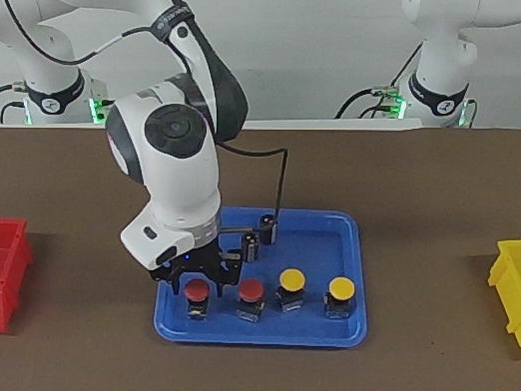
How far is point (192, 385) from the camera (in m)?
0.924
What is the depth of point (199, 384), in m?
0.926
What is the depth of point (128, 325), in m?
0.981
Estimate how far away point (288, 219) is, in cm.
108.6
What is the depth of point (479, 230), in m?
1.102
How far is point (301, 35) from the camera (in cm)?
179.7
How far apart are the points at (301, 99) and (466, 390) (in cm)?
129.4
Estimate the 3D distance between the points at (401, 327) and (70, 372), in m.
0.526
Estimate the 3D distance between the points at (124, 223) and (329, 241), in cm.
36.9
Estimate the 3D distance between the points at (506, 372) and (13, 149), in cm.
97.5
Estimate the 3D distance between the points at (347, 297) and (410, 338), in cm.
12.3
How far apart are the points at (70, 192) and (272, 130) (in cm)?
41.8
